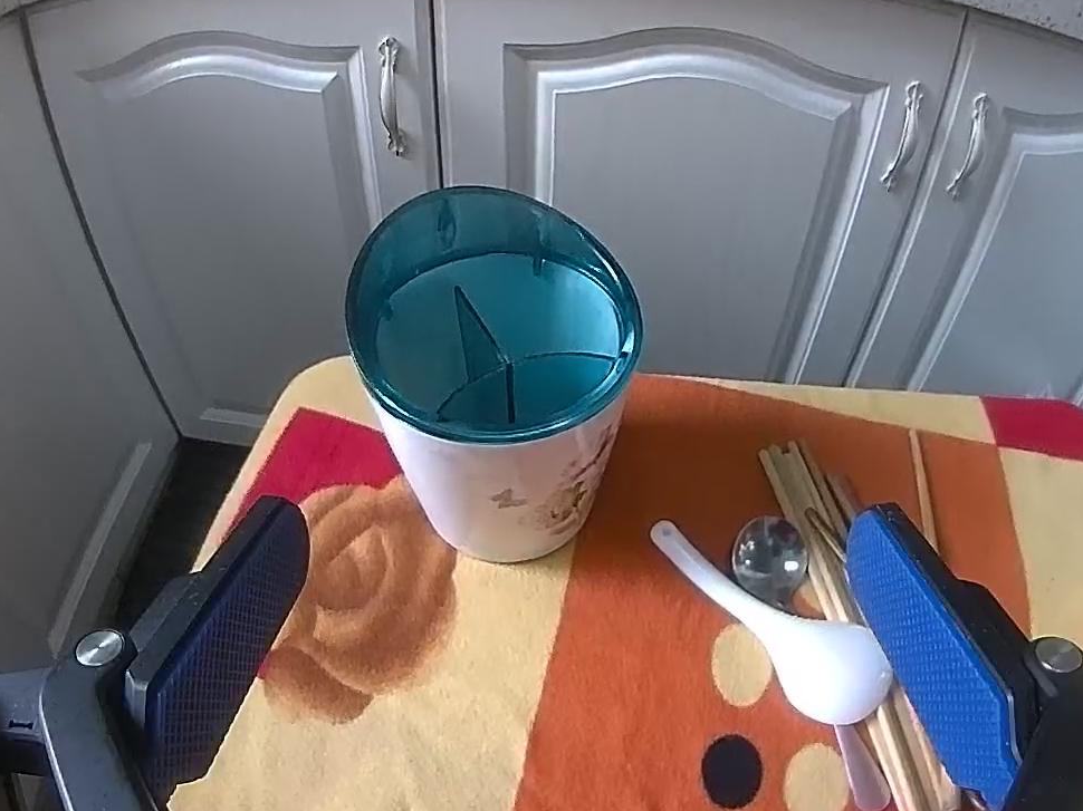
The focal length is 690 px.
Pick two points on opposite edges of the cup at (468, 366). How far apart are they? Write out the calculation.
Actual size ≈ 11.1 cm
Opposite edges: (348, 332), (621, 411)
Size in the image = √((621 − 348)² + (411 − 332)²) = 284 px
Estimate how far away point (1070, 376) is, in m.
0.73
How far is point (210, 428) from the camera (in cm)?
87.8
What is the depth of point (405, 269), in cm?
30.0
